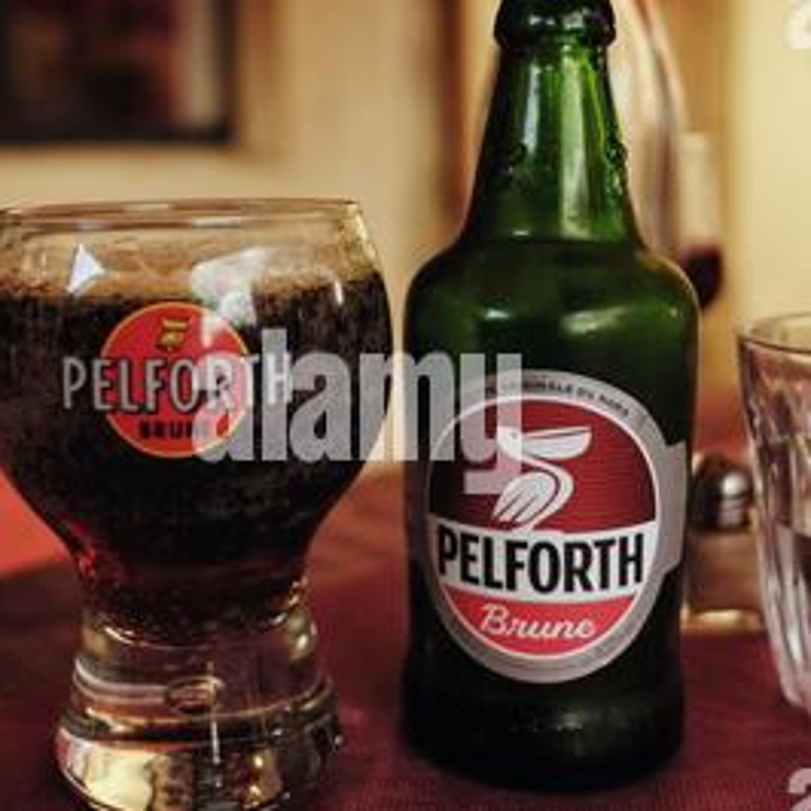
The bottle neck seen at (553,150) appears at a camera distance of 482 mm.
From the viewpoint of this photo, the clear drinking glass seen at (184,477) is 445 mm away.
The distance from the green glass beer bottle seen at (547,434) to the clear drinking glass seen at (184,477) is 76 mm.
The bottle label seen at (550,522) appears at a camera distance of 448 mm.
